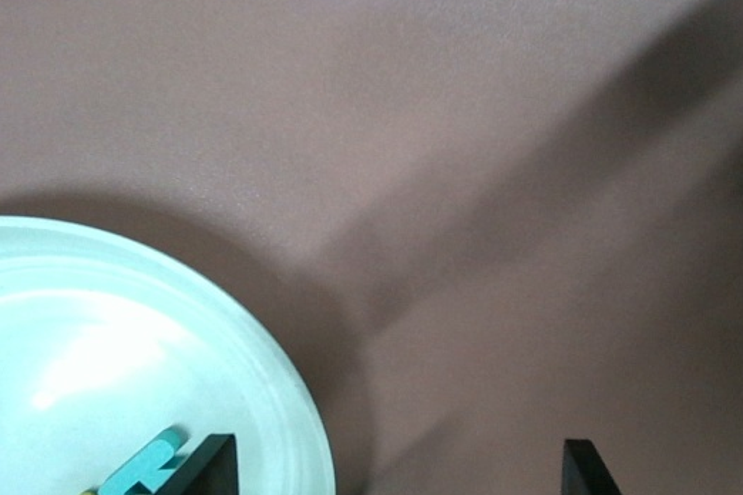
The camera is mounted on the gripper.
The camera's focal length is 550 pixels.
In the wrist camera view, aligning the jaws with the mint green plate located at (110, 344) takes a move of 109 millimetres to the left and 27 millimetres up.
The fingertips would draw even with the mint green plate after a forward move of 39 millimetres.
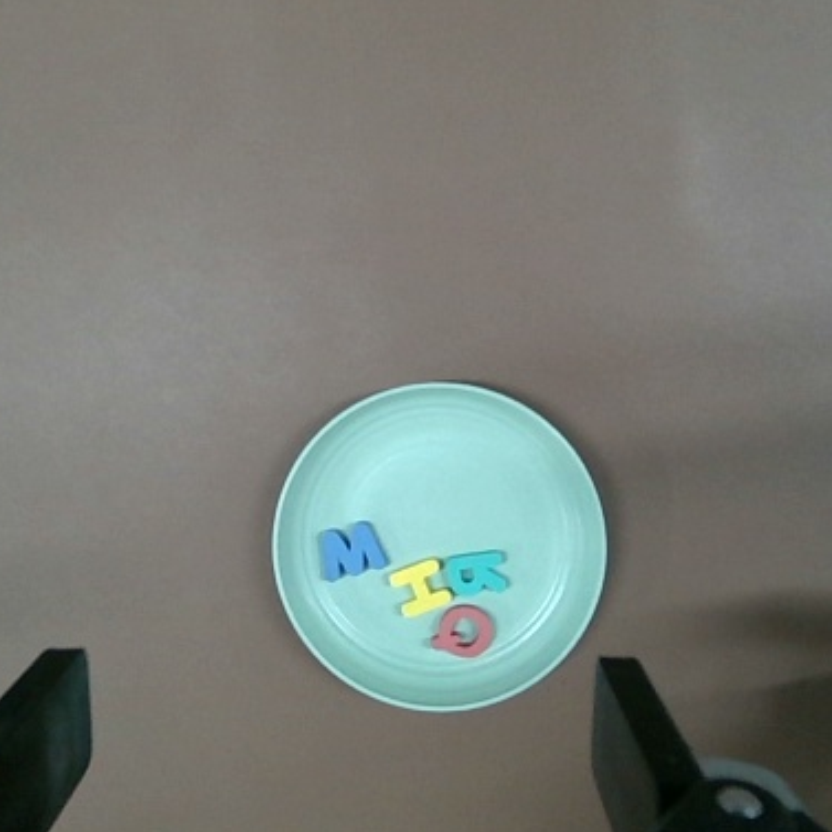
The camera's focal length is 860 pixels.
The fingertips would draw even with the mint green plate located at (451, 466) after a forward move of 364 millimetres.
